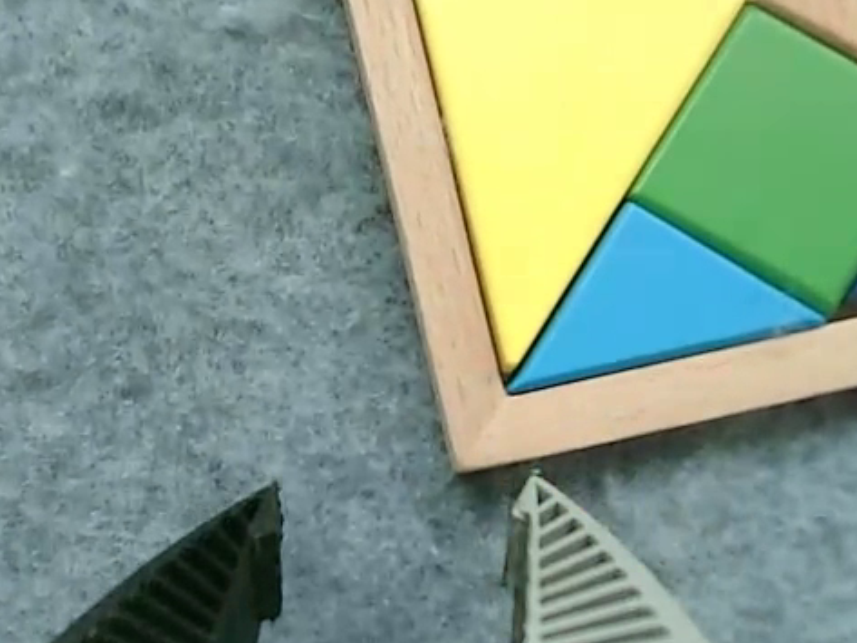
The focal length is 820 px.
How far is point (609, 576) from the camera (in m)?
0.101
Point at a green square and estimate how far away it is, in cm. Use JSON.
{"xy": [779, 163], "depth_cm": 12.4}
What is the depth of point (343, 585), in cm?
13.5
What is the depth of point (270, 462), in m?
0.137
